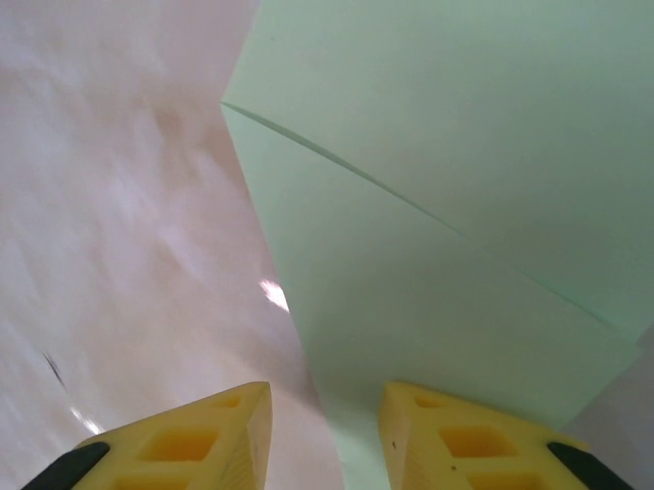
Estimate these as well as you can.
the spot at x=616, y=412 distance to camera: 74 mm
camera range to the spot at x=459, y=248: 77 mm
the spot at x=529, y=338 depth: 74 mm
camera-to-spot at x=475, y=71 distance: 71 mm
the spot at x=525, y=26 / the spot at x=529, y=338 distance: 55 mm
